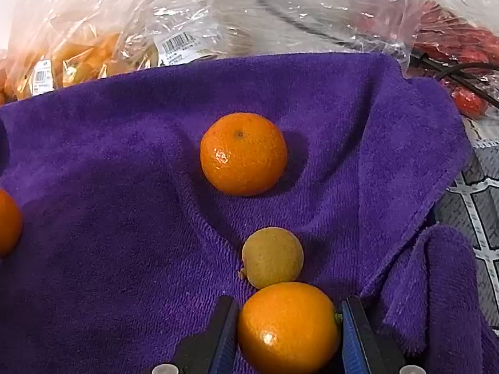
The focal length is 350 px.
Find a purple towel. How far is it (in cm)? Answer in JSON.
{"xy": [122, 263], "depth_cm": 15.7}
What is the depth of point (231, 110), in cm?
20.2
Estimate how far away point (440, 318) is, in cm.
10.1
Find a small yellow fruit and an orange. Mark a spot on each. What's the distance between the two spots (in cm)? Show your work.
Small yellow fruit: pixel (271, 253), depth ≈ 13.2 cm
Orange: pixel (242, 149), depth ≈ 15.4 cm
Offset across the image ≈ 4.6 cm
Depth offset = 15.4 − 13.2 = 2.2 cm
Total distance = √(offset across the image² + depth offset²) = √(4.6² + 2.2²) = 5.1 cm
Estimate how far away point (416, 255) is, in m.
0.113
